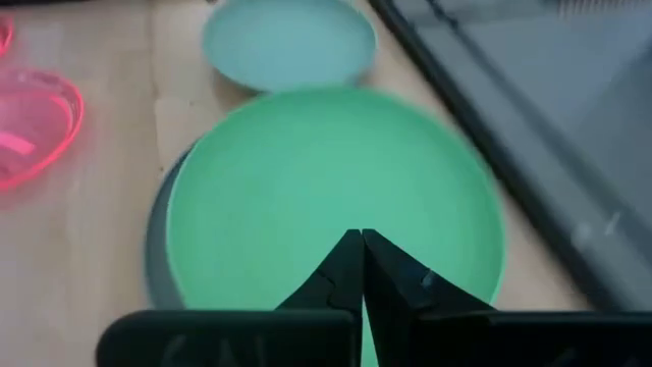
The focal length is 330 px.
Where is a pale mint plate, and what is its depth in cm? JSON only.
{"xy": [283, 45], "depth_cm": 39.1}
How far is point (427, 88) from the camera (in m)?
0.37
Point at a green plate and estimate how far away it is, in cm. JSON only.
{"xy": [327, 161], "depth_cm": 29.4}
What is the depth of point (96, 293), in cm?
23.6
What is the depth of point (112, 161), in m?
0.30
